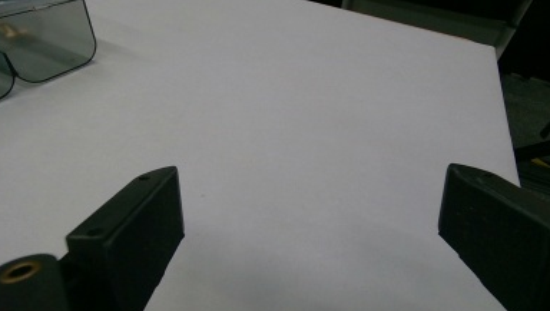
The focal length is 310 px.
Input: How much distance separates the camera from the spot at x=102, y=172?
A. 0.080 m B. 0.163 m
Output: B
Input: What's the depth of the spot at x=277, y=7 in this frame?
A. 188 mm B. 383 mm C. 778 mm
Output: B
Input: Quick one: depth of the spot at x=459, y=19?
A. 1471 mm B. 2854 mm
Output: A
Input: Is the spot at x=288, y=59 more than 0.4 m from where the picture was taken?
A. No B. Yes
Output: A
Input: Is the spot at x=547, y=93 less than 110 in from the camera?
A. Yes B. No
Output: A
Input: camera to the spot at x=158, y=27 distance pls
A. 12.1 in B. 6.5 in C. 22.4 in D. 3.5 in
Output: A
